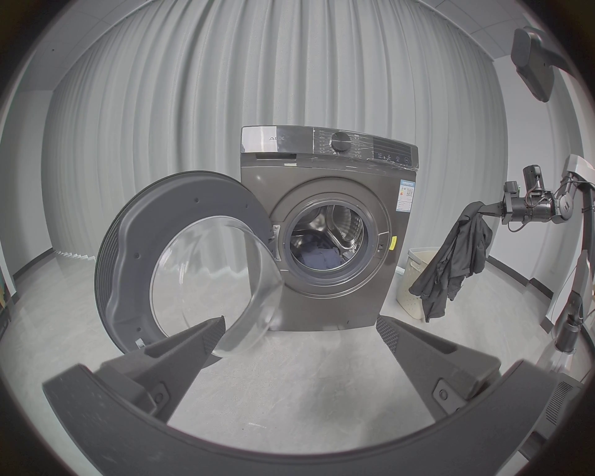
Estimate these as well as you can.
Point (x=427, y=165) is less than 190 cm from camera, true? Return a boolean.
true
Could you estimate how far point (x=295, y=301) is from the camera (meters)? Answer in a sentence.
Looking through the camera, point (x=295, y=301) is about 0.635 m away.
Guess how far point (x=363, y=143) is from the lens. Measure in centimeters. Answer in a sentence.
The distance between the lens and point (x=363, y=143) is 43.0 cm.
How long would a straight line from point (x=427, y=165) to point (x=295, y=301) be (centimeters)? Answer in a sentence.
The distance of point (x=427, y=165) from point (x=295, y=301) is about 131.5 cm.
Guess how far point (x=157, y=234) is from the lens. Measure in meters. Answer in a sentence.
The distance from the camera to point (x=157, y=234) is 0.192 m.
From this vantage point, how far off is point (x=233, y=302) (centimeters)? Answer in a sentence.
Point (x=233, y=302) is at a depth of 38.7 cm.
